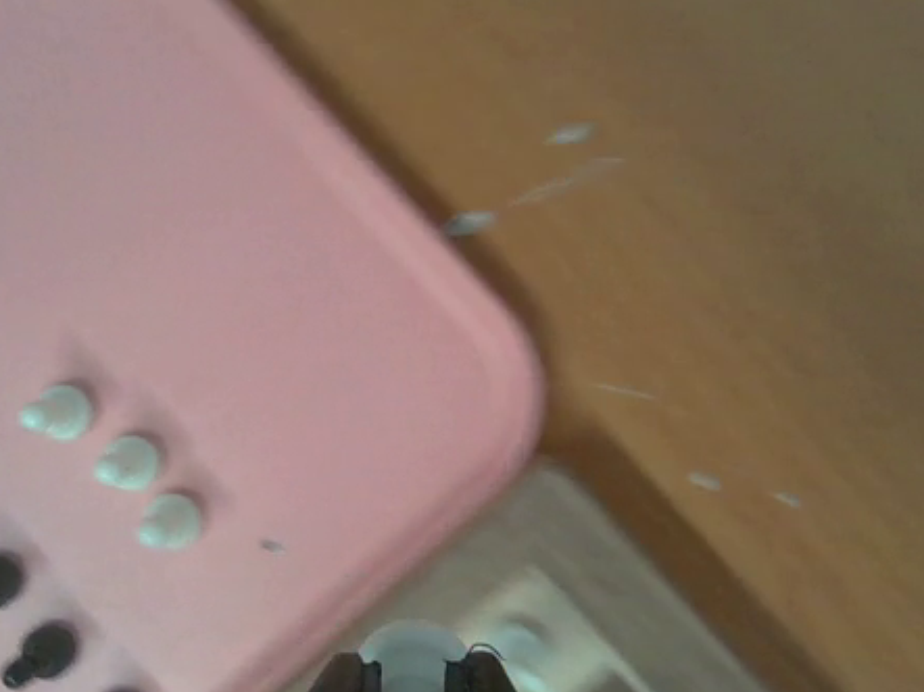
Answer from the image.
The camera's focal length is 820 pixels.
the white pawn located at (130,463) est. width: 1.7 cm
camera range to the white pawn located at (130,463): 23.0 cm
